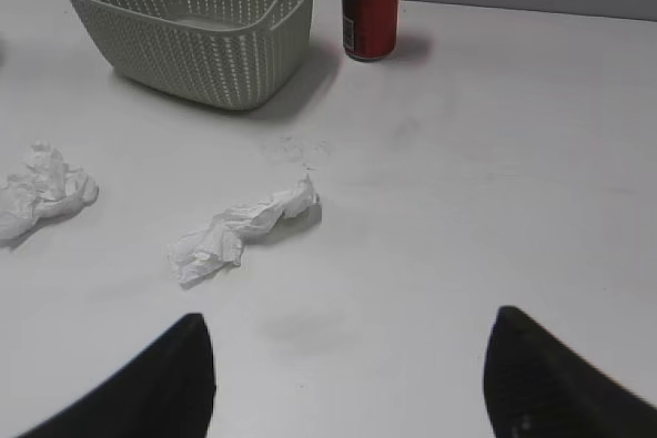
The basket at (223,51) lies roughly 38.2 cm from the fingertips.
